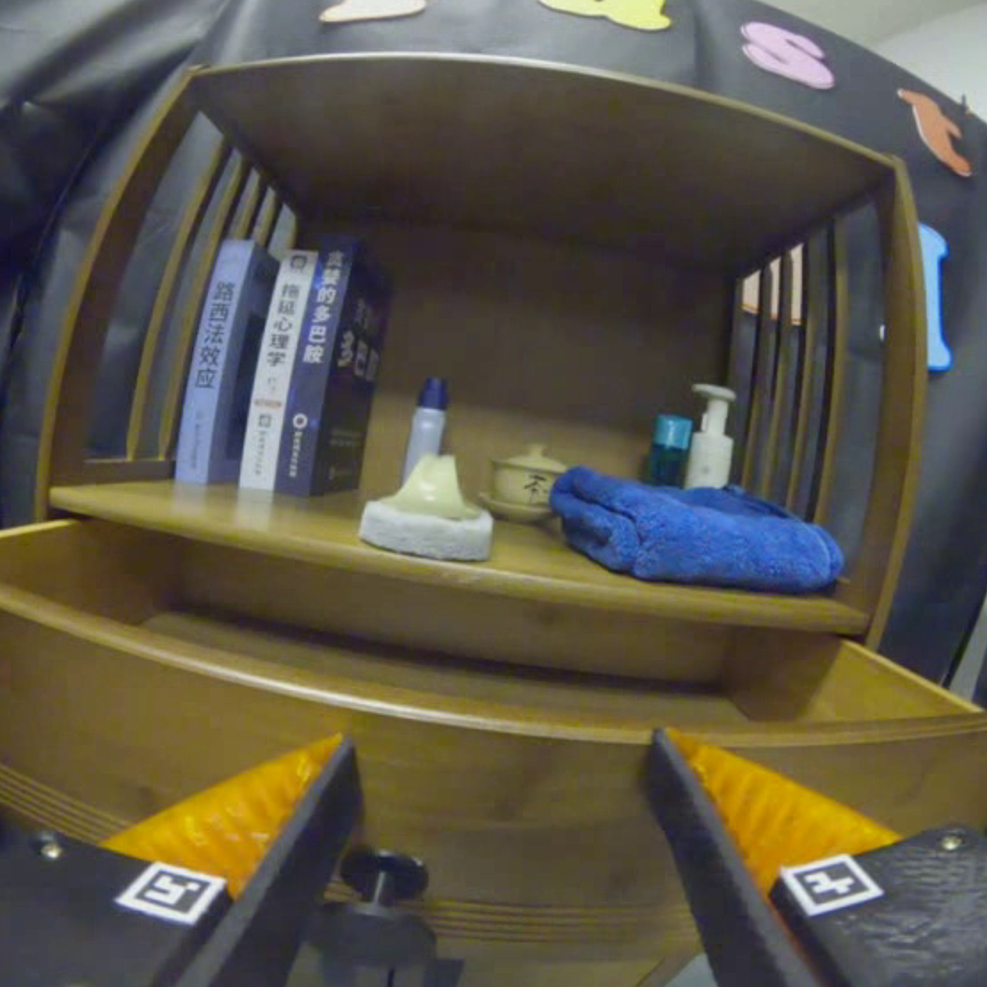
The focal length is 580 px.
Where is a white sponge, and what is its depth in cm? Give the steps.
Location: (402, 532)
Edge pixels: (359, 525), (489, 537)
Apparent span = √((489 − 359)² + (537 − 525)²) = 131 px
True span ≈ 7.1 cm
Distance = focal length × true span ÷ apparent span = 580 × 7.1 ÷ 131 = 31.4 cm
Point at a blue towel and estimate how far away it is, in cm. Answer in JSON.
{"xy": [657, 532], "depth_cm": 32.5}
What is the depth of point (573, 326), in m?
0.628
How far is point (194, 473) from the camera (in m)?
0.443
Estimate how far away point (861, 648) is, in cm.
30.6
